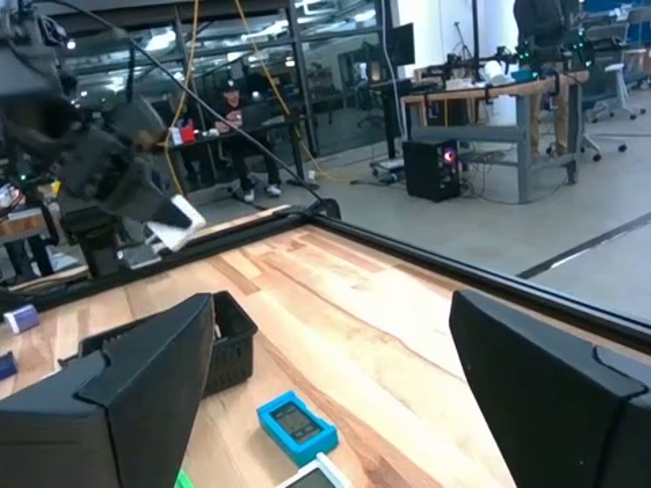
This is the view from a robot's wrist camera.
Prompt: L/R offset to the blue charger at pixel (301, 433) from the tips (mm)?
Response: 11 mm left

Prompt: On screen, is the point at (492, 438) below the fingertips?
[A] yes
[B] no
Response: [A]

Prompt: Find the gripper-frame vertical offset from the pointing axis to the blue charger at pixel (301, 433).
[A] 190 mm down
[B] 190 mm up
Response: [A]

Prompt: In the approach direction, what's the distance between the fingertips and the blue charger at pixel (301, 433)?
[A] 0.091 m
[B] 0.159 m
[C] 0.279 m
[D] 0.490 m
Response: [B]

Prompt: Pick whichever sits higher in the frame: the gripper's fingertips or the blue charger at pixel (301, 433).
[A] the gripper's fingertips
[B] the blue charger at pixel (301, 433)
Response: [A]

